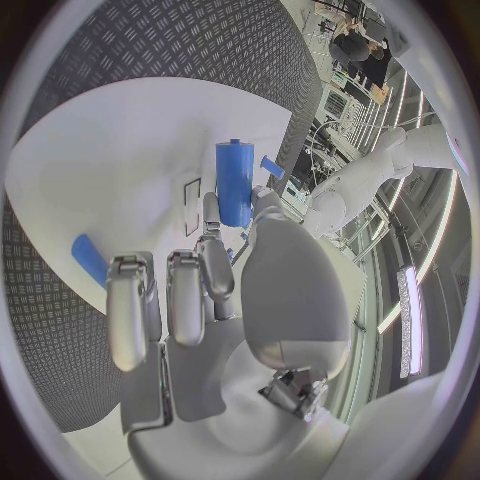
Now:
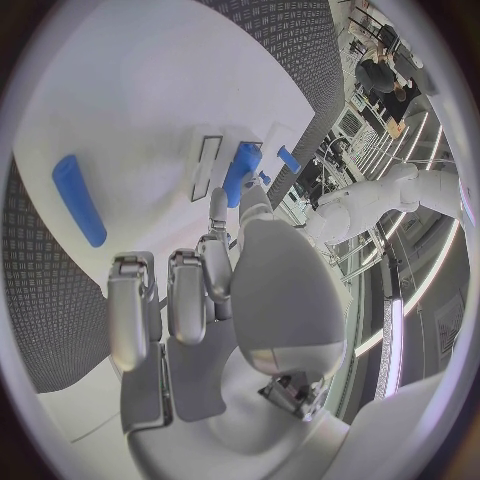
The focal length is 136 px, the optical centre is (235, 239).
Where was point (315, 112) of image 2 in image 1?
[292, 111]
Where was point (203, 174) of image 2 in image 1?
[192, 211]
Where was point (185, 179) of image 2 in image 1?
[178, 219]
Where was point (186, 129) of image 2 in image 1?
[169, 182]
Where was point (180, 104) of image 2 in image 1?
[159, 166]
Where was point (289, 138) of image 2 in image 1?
[269, 147]
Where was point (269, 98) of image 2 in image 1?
[239, 122]
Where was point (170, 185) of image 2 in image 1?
[166, 229]
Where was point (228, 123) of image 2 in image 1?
[205, 161]
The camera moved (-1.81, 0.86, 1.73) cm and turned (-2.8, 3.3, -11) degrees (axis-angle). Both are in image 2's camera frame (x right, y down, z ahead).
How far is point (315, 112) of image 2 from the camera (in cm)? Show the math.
Same point in image 1: (292, 111)
Lens distortion: too large to triangulate
Depth ≈ 20.8 cm
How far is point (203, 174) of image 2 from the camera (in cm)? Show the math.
Same point in image 1: (192, 211)
Lens distortion: too large to triangulate
Depth ≈ 11.2 cm
